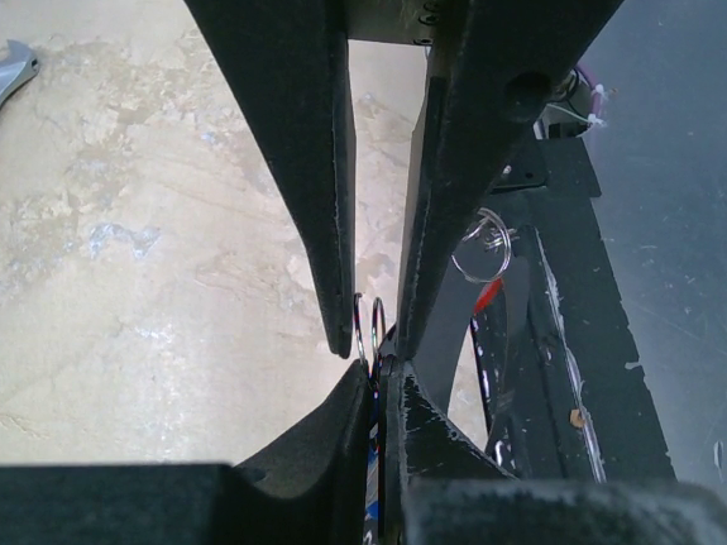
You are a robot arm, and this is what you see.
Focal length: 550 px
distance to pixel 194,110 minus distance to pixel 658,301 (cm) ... 13.3
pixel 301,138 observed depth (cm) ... 9.2
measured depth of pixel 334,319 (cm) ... 12.7
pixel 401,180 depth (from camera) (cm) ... 46.4
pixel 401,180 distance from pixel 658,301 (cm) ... 22.5
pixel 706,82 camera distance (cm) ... 49.1
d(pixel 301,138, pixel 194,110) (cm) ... 46.8
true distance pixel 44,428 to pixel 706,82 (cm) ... 61.9
